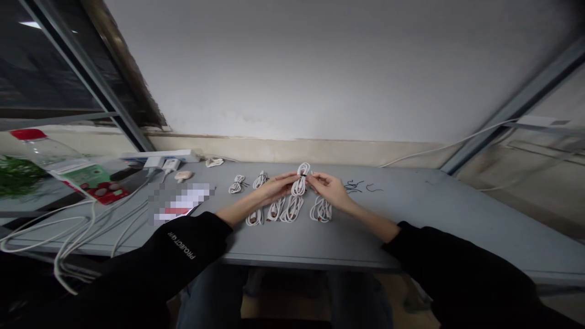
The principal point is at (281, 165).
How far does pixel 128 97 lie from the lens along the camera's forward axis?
447 millimetres

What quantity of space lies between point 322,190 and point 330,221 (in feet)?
0.341

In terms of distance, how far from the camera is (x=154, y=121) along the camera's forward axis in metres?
0.505

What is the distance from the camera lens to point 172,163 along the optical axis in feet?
1.660

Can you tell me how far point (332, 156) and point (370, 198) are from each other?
0.234 m

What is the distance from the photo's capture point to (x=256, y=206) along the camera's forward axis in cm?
30.4

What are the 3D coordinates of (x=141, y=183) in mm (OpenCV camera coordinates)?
(-416, 72, 429)

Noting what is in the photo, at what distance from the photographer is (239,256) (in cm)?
25.6

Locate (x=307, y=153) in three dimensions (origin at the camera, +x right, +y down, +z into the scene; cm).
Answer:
(9.9, -5.8, 53.8)

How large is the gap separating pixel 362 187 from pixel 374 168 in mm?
192

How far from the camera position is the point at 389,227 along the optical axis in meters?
0.243

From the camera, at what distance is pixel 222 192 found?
0.412 m

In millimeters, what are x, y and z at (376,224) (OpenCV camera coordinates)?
(165, 137, 249)

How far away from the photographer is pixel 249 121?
482 mm

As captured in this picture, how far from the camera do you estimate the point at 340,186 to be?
298mm

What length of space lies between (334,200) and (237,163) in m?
0.406
